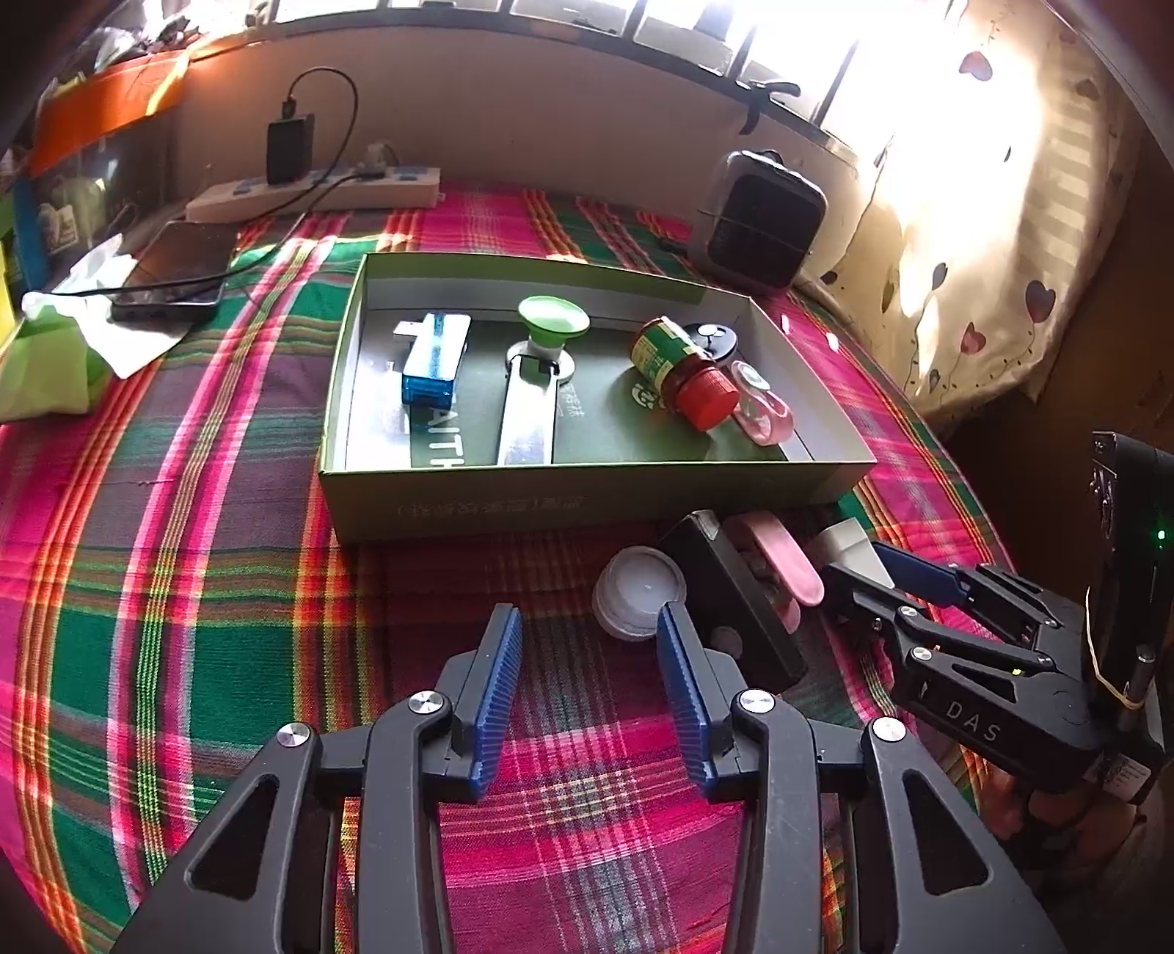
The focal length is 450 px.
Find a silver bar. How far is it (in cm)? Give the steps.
Location: (532, 392)
Edges: (503, 409), (555, 415)
Span in pixels = √((555 − 503)² + (415 − 409)²) = 52 px
Actual span ≈ 2.1 cm
Distance = focal length × actual span ÷ span in pixels = 450 × 2.1 ÷ 52 = 18.2 cm
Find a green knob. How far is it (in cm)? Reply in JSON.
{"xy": [552, 319], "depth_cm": 18.8}
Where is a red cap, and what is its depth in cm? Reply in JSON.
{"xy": [706, 398], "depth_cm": 19.9}
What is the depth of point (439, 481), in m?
0.121
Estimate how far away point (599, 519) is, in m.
0.161
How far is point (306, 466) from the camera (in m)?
0.146
